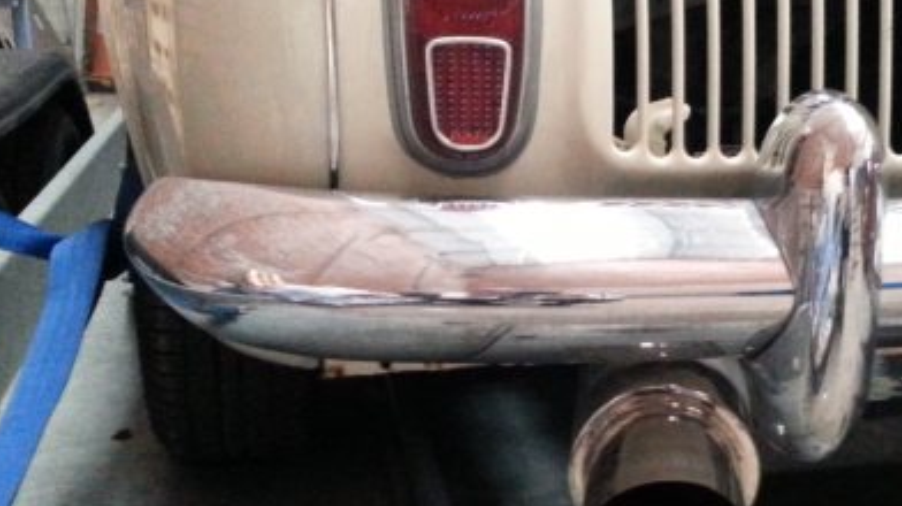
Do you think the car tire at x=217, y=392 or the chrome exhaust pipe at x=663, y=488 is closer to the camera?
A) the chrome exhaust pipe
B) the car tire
A

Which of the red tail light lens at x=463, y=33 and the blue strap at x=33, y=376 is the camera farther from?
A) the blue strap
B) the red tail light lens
A

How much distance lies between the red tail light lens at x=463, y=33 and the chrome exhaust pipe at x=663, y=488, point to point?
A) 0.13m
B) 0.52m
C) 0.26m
C

